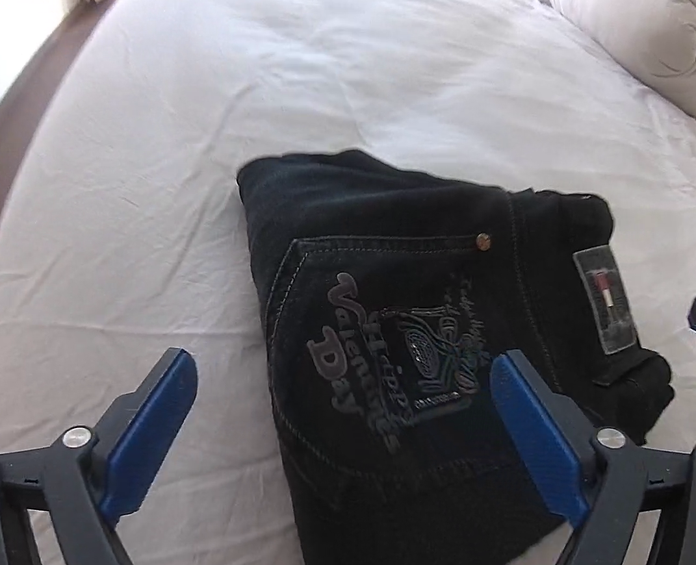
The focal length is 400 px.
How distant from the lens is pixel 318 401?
0.13 m

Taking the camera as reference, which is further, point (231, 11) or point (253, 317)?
point (231, 11)

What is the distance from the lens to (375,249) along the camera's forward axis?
16.2 centimetres

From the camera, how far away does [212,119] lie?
262 millimetres

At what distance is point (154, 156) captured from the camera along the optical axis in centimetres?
23.3

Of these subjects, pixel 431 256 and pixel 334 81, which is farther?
pixel 334 81

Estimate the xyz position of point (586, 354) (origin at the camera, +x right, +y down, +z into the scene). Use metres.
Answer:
(0.131, 0.042, 0.193)

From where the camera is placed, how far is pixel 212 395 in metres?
0.17

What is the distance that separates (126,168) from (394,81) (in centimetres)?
25.2

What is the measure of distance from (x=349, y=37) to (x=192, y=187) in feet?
0.89

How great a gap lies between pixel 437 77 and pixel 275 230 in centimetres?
31.1

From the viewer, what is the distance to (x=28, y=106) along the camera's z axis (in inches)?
41.18

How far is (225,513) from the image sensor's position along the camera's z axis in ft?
0.47

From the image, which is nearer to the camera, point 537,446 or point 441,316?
point 537,446

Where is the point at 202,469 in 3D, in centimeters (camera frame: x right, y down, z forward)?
(-6.0, 8.0, 14.9)

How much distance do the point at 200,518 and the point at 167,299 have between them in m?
0.11

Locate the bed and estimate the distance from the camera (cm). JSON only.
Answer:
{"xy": [289, 73], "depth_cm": 31.4}

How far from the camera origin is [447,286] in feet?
0.57
